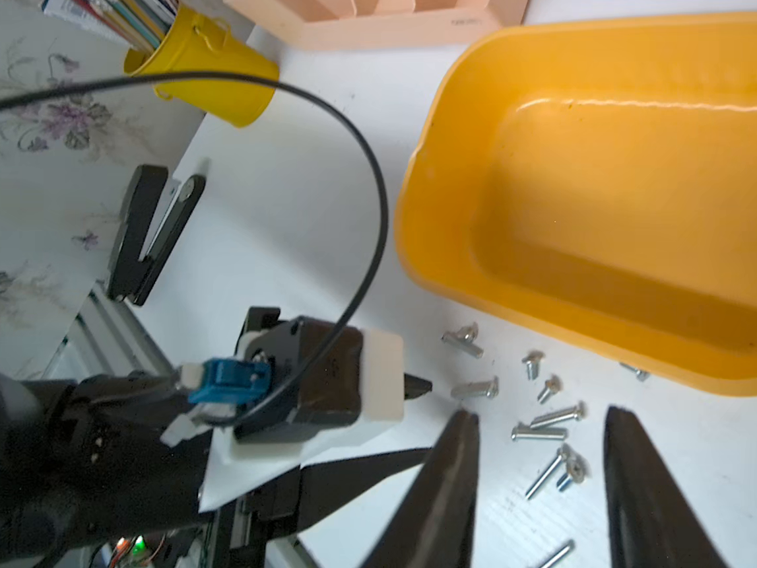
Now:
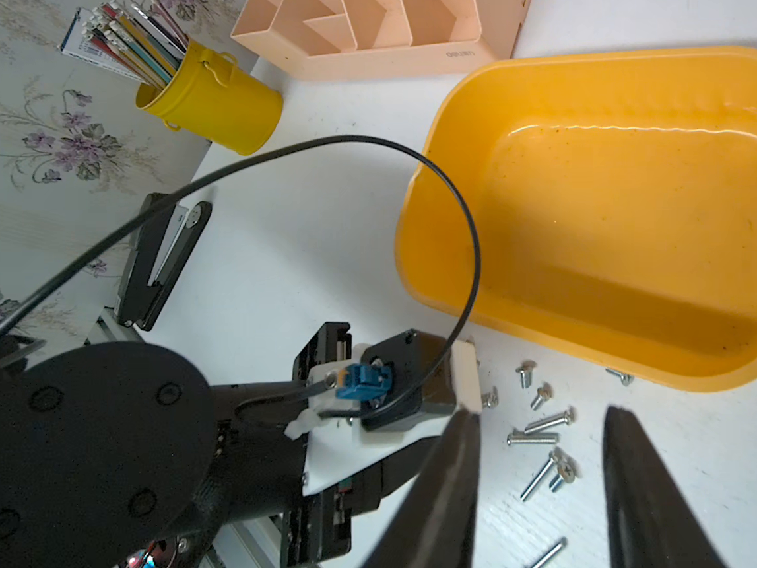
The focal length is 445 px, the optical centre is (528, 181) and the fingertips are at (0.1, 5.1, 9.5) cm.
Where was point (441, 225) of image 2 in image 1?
[444, 205]
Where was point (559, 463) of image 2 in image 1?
[568, 461]
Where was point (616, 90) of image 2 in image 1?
[636, 61]
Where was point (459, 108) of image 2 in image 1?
[464, 79]
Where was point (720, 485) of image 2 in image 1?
[743, 492]
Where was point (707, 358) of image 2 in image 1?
[732, 355]
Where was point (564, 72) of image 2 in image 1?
[579, 40]
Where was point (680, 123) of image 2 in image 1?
[706, 99]
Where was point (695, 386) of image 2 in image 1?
[719, 387]
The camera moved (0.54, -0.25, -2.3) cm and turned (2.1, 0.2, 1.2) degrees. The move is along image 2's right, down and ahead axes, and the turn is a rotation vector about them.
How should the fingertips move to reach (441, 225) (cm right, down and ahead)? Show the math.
Match in image 1: (444, 205)
Lens distortion: small
With the camera's turn undone = (444, 205) rotated by (-2.1, -0.2, -1.2) degrees = (443, 223)
Parallax in x = 443 − 441 = 2 px, too small to triangulate
Estimated depth ≈ 33.6 cm
Right of the camera ≈ -6.6 cm
Down from the camera ≈ 3.1 cm
From the fingertips = (right, down, depth) − fingertips = (-6.6, 3.1, 33.6) − (0.1, 5.1, 9.5) = (-6.7, -2.0, 24.1) cm
If I closed now, would that point be between the fingertips? no
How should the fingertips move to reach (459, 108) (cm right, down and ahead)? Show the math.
Match in image 1: (464, 79)
Lens distortion: small, but non-square pixels can throw off triangulation
Estimated depth ≈ 33.8 cm
Right of the camera ≈ -5.3 cm
Down from the camera ≈ -5.2 cm
From the fingertips = (right, down, depth) − fingertips = (-5.3, -5.2, 33.8) − (0.1, 5.1, 9.5) = (-5.4, -10.3, 24.3) cm
If I closed now, would that point be between the fingertips? no
